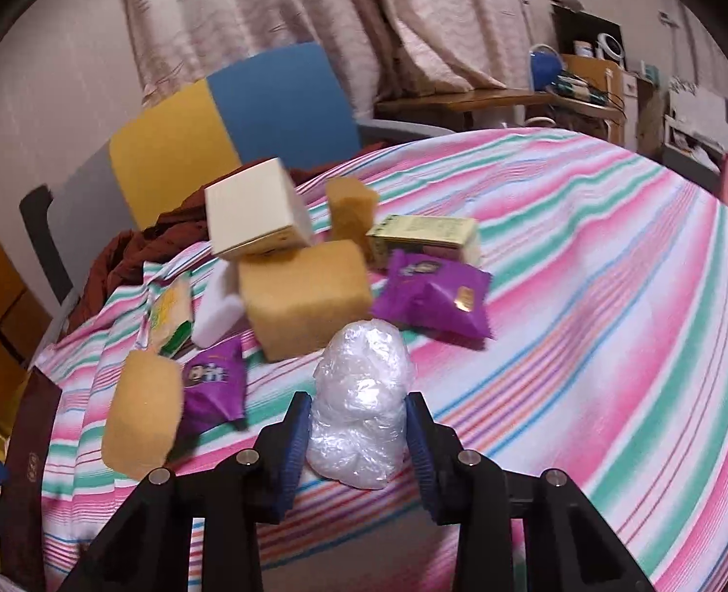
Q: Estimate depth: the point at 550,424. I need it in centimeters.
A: It's 10.7 cm away.
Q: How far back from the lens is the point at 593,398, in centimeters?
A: Roughly 10.6 cm.
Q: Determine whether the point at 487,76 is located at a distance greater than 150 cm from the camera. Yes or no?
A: No
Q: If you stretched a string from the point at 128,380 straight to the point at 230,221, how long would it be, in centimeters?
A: 11.0 cm or so.
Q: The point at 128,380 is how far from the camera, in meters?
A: It's 0.119 m away.
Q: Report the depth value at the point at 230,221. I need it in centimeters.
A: I'd say 16.7 cm.
